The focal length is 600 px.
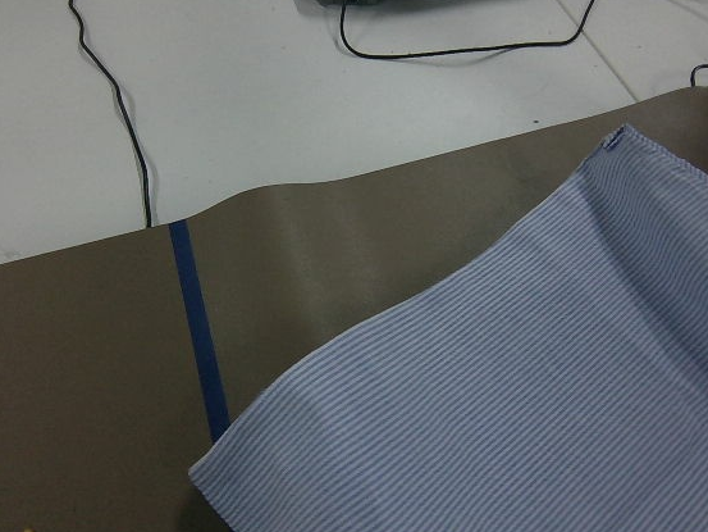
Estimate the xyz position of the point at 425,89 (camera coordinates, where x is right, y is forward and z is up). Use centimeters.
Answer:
(6.6, 54.8, 16.3)

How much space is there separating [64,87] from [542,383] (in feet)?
1.620

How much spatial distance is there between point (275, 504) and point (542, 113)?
0.424 meters

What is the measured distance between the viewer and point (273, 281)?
1.058 feet

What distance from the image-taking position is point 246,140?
51.6 cm

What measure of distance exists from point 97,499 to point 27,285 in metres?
0.125

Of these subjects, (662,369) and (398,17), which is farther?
(398,17)

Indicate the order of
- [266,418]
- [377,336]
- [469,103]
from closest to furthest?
[266,418]
[377,336]
[469,103]

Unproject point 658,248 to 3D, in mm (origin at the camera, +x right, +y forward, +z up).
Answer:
(154, 298, 9)

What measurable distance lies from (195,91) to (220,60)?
45mm

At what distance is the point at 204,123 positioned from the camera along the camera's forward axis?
0.527m

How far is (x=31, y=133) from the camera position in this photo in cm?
52.1

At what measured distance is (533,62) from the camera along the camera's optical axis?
567 millimetres

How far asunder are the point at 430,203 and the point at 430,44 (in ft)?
0.956

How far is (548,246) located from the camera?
314 millimetres

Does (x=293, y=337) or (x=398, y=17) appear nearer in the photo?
(x=293, y=337)

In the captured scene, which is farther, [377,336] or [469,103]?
[469,103]

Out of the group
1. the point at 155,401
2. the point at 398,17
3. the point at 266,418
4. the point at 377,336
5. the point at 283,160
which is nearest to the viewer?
the point at 266,418

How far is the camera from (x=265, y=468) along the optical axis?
243 mm

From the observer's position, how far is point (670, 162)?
29.4cm

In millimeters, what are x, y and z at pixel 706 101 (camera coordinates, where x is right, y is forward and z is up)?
(231, 385, 107)

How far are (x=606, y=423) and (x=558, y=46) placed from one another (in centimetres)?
42.0

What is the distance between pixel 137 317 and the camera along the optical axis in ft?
1.025
